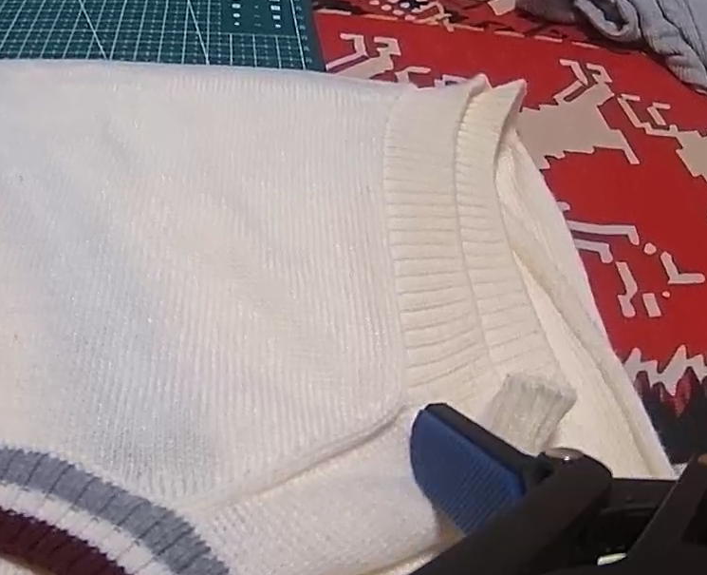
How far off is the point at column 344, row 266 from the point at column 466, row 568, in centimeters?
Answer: 12.8 centimeters
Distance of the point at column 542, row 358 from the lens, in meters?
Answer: 0.182 meters
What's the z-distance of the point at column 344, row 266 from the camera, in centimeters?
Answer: 19.2 centimeters
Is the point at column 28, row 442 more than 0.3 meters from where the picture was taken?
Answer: no
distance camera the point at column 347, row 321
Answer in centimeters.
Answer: 18.0 centimeters
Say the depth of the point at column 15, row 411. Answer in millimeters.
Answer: 145 millimeters
